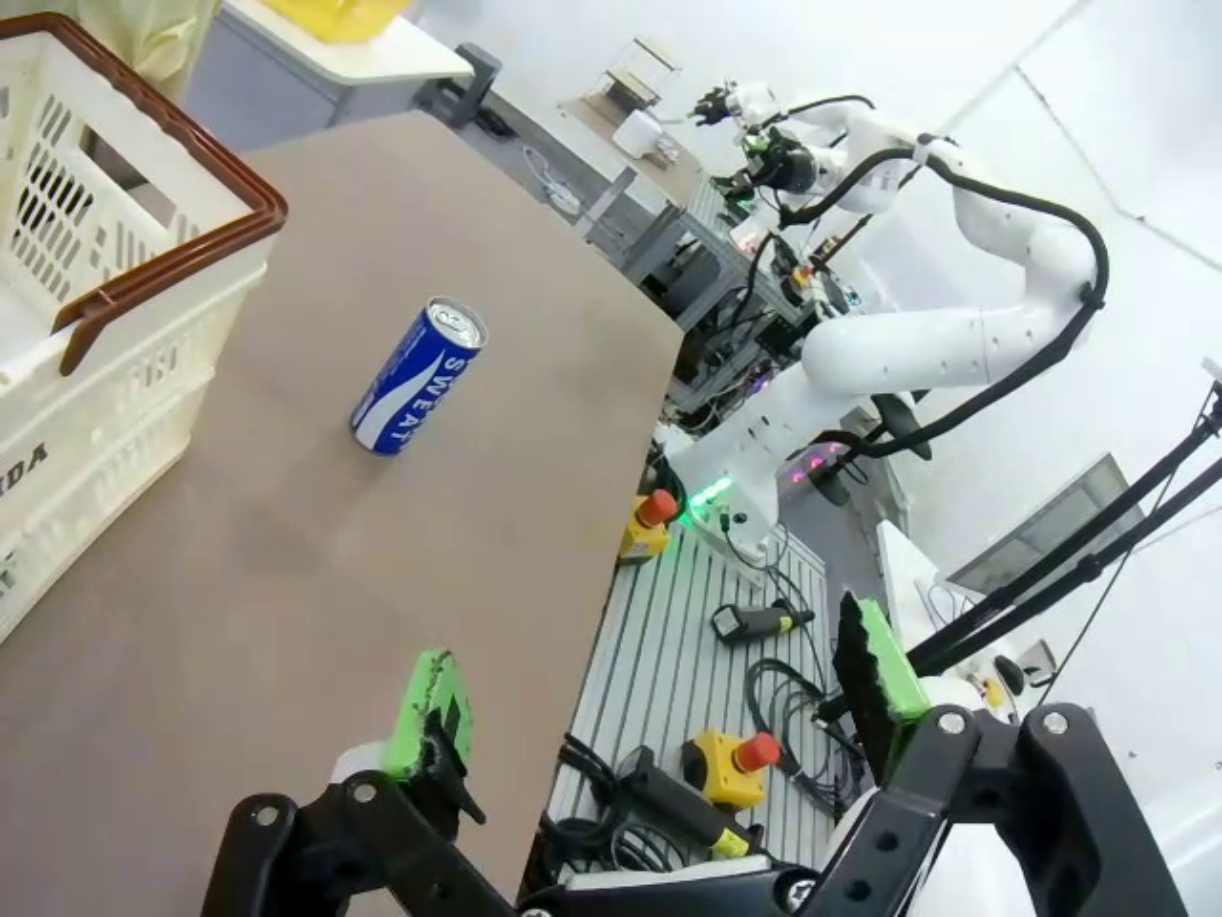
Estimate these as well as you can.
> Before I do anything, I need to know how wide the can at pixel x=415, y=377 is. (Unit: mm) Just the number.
50
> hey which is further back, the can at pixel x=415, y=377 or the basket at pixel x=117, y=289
can
